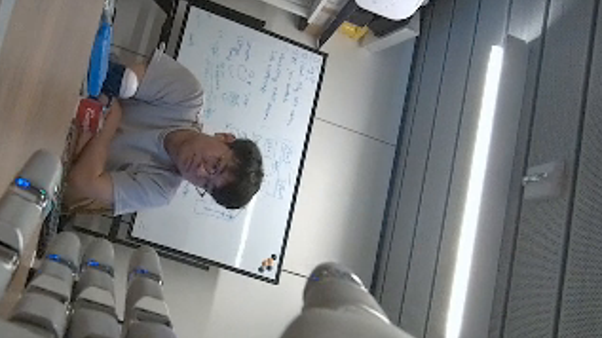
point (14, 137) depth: 0.34 metres
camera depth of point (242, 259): 1.99 metres
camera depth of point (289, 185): 2.22 metres
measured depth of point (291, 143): 2.29 metres
